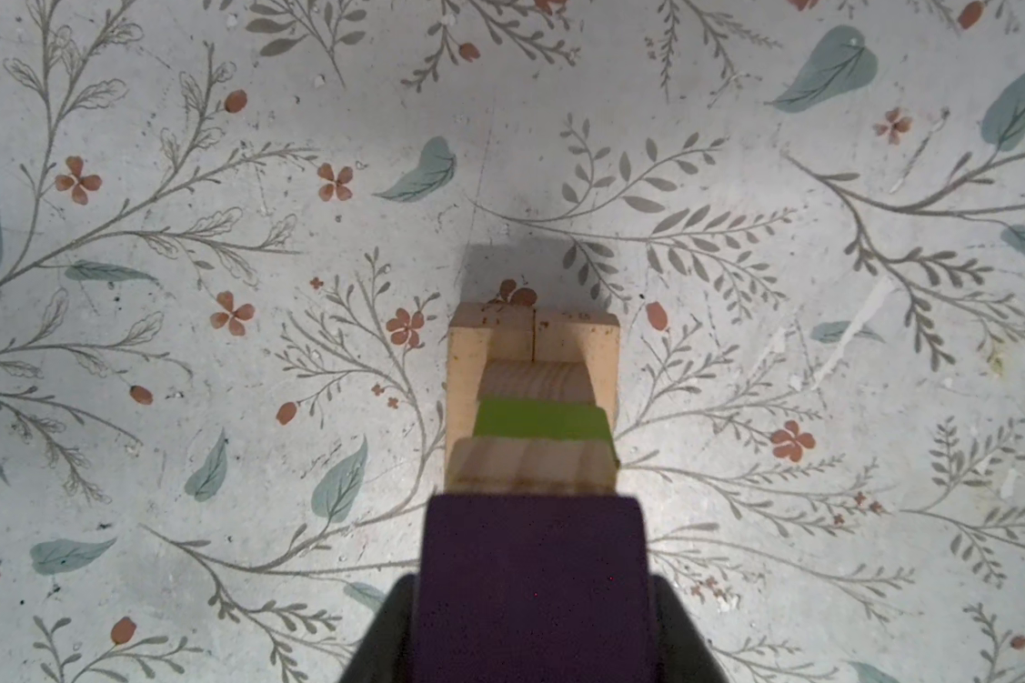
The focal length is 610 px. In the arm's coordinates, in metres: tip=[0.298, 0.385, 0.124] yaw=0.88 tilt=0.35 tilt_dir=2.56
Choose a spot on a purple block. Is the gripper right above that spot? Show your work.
Purple block: at (531, 558)
Going straight down, the gripper lands at: (528, 610)
Offset right in the image ≈ 0.001 m
Offset up in the image ≈ 0.016 m
Image right, in the arm's axes = (cos(yaw), sin(yaw)) = (cos(0.88), sin(0.88)) = (0.637, 0.771)
Image up, in the arm's axes = (-sin(yaw), cos(yaw)) = (-0.771, 0.637)
Move = offset right × image right + offset up × image up = 0.001 × (0.637, 0.771) + 0.016 × (-0.771, 0.637) = (-0.012, 0.011) m
Goal = tip + move = (0.298, 0.385) + (-0.012, 0.011) = (0.286, 0.396) m
Distance to move = √((-0.012)² + 0.011²) = 0.016 m
Lined up (within 0.02 m)? 0.016 < 0.02, so yes
